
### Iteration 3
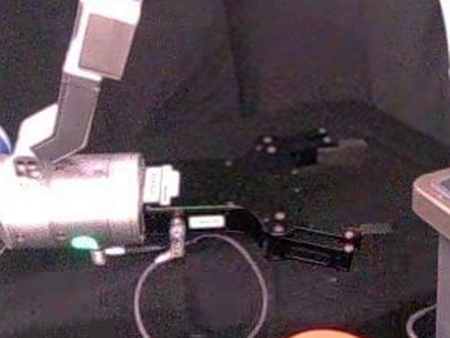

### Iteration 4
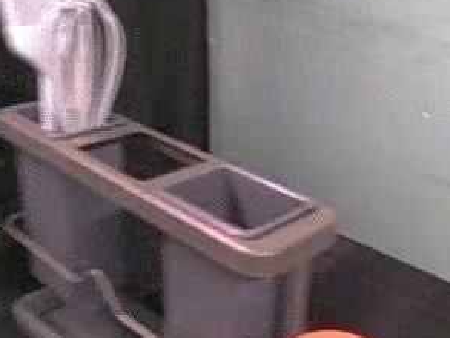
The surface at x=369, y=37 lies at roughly 83.8 cm from the camera.
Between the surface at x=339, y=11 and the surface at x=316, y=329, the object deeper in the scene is the surface at x=339, y=11.
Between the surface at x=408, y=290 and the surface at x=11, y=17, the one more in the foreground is the surface at x=11, y=17.
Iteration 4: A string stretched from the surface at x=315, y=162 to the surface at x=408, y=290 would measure 48.1 cm.
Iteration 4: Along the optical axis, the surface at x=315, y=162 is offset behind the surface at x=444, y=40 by 21.1 cm.
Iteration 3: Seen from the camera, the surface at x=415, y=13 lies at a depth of 79.4 cm.
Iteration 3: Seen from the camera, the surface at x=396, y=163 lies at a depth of 66.1 cm.
